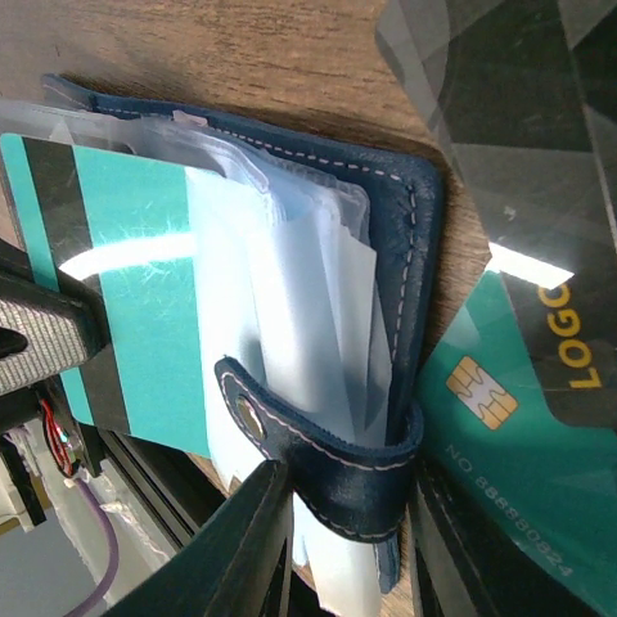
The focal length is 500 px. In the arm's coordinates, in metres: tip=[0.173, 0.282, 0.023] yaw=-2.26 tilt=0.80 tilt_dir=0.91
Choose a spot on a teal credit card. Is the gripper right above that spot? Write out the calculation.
Teal credit card: pixel (102, 212)
Where the gripper would land: (351, 489)
Gap right in the picture ≈ -0.064 m
Gap up in the picture ≈ 0.045 m
Picture right, in the arm's axes = (cos(yaw), sin(yaw)) = (cos(-2.26), sin(-2.26)) = (-0.636, -0.772)
Picture up, in the arm's axes = (-sin(yaw), cos(yaw)) = (0.772, -0.636)
Move = gap right × picture right + gap up × picture up = -0.064 × (-0.636, -0.772) + 0.045 × (0.772, -0.636) = (0.075, 0.021) m
New position = tip + move = (0.173, 0.282) + (0.075, 0.021) = (0.248, 0.303) m
Length of the move = √(0.075² + 0.021²) = 0.078 m
Lined up (within 0.02 m)? 0.078 ≥ 0.02, so no
